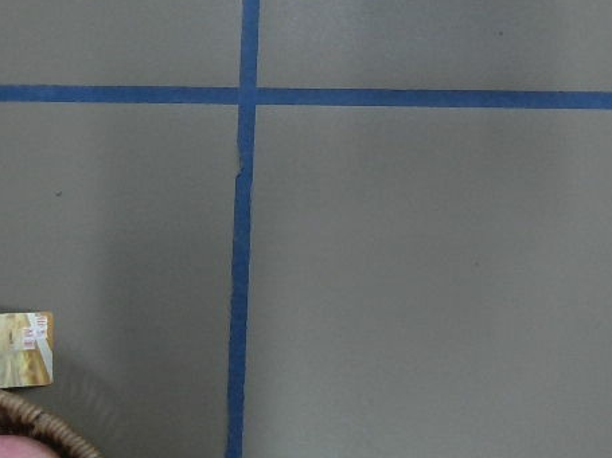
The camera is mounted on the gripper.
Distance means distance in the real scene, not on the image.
Can you measure the spot at pixel (468, 31) to the spot at pixel (119, 333)? -> about 27.1 cm
Estimate how far from the lens the spot at pixel (108, 325) is. -> about 37.1 cm
The spot at pixel (119, 333): less than 20 cm from camera? Return a boolean. -> false
